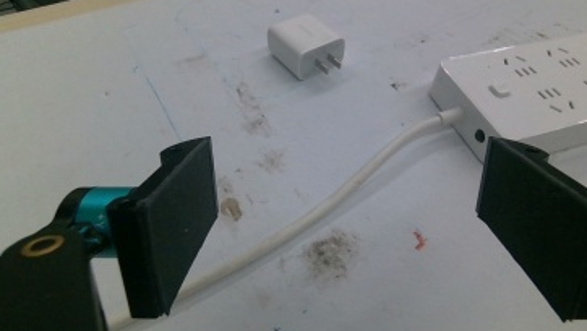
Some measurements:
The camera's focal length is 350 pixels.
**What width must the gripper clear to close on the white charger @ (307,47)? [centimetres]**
around 5.4 cm

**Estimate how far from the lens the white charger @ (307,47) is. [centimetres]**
around 27.6 cm

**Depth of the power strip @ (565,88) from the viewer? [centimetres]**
around 25.1 cm

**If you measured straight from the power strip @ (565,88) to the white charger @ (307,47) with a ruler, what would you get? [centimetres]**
around 19.1 cm

